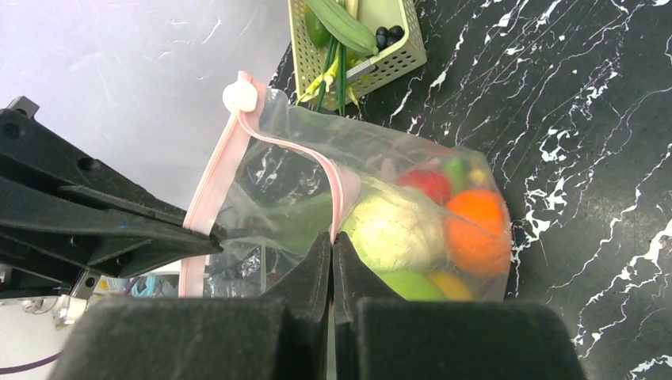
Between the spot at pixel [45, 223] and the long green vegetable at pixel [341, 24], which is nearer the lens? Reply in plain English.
The spot at pixel [45, 223].
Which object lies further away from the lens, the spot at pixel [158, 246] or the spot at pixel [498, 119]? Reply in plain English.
I'd go with the spot at pixel [498, 119].
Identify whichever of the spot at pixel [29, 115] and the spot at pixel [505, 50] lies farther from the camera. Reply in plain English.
The spot at pixel [505, 50] is the more distant one.
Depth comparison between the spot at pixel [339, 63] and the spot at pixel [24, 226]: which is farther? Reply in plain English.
Probably the spot at pixel [339, 63].
